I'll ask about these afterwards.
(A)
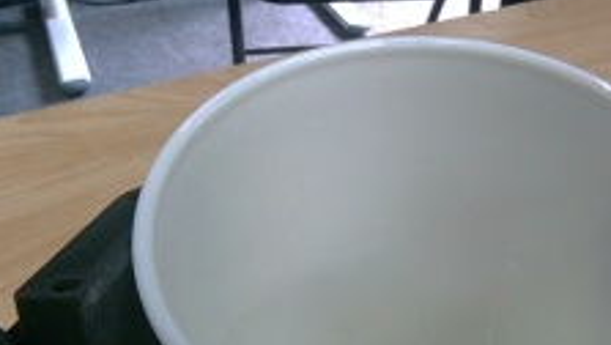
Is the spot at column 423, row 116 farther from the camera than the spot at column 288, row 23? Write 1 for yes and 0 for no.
0
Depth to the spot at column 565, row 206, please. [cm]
Approx. 8.8 cm.
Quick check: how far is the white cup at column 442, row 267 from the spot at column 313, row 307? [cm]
Approx. 2.6 cm.
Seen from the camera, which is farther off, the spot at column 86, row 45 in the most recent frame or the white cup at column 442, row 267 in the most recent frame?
The spot at column 86, row 45 in the most recent frame.
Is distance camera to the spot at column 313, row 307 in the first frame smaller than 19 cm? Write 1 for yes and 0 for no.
1
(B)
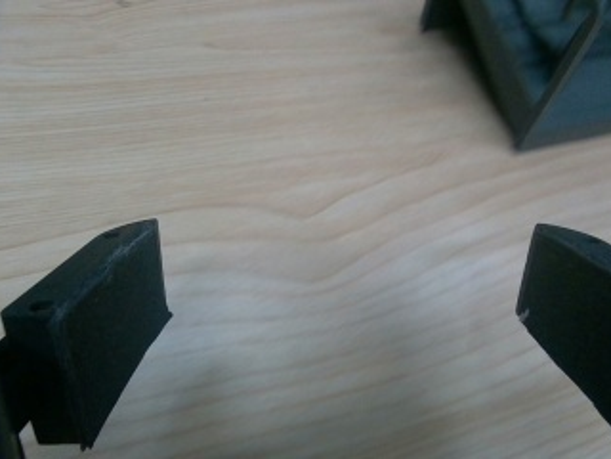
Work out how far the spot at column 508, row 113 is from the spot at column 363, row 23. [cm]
Approx. 9.4 cm.
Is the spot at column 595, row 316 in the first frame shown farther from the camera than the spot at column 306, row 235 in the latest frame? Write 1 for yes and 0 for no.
0
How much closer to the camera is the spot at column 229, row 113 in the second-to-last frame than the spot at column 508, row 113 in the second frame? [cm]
8.7 cm.
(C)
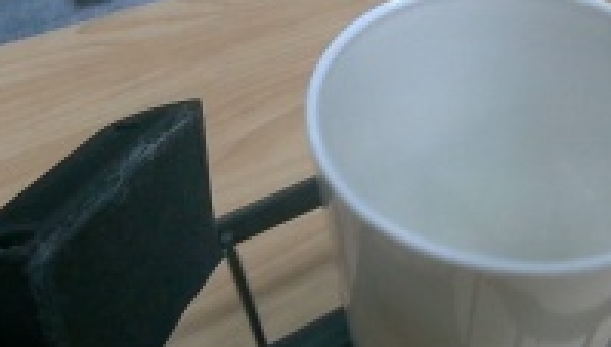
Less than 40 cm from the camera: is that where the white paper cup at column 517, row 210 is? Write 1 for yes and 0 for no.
1
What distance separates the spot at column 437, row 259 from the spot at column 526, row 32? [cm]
Approx. 6.8 cm.
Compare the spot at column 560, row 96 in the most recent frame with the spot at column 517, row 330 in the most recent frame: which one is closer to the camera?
The spot at column 517, row 330 in the most recent frame.
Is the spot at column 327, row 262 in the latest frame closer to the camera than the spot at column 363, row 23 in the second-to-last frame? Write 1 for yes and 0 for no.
0
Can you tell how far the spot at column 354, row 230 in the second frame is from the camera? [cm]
Approx. 14.5 cm.
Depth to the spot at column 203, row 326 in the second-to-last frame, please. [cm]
Approx. 12.3 cm.
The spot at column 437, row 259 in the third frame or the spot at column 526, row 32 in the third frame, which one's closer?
The spot at column 437, row 259 in the third frame.
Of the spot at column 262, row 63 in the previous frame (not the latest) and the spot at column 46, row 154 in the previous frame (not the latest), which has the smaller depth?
The spot at column 46, row 154 in the previous frame (not the latest).
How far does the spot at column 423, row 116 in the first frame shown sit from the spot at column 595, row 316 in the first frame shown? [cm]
Approx. 4.0 cm.
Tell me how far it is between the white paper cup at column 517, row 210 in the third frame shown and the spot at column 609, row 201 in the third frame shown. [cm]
Approx. 2.7 cm.
